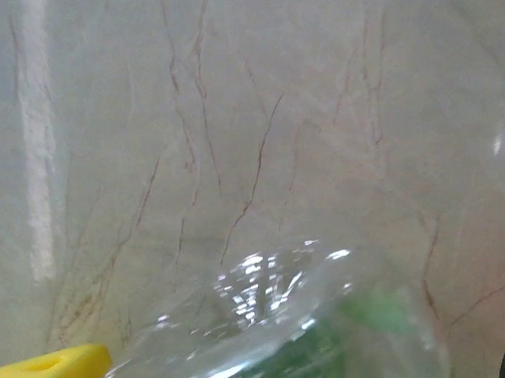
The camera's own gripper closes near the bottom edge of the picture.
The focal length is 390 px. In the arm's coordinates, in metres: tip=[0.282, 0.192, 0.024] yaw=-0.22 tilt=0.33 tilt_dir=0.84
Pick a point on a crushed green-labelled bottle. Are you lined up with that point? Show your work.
Crushed green-labelled bottle: at (297, 376)
Where the gripper would land: (301, 347)
Error right in the image ≈ -0.001 m
Error up in the image ≈ -0.007 m
Image right, in the arm's axes = (cos(yaw), sin(yaw)) = (cos(-0.22), sin(-0.22)) = (0.976, -0.218)
Image up, in the arm's axes = (-sin(yaw), cos(yaw)) = (0.218, 0.976)
Move = error right × image right + error up × image up = -0.001 × (0.976, -0.218) + (-0.007) × (0.218, 0.976) = (-0.003, -0.007) m
Target = tip + move = (0.282, 0.192) + (-0.003, -0.007) = (0.279, 0.185) m
Distance to move = √((-0.003)² + (-0.007)²) = 0.008 m
Lined up (within 0.02 m)? 0.008 < 0.02, so yes
